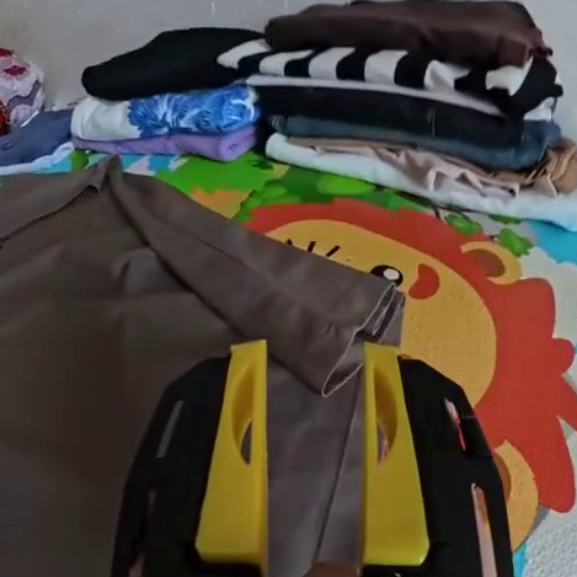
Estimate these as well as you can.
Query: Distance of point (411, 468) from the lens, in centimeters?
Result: 6.6 cm
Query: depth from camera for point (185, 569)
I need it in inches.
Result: 1.9 in
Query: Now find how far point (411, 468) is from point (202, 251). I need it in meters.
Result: 0.373 m
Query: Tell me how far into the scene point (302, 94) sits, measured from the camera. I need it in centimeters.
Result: 48.9 cm
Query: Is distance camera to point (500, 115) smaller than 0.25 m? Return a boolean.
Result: false
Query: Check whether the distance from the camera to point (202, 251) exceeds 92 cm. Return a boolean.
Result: false
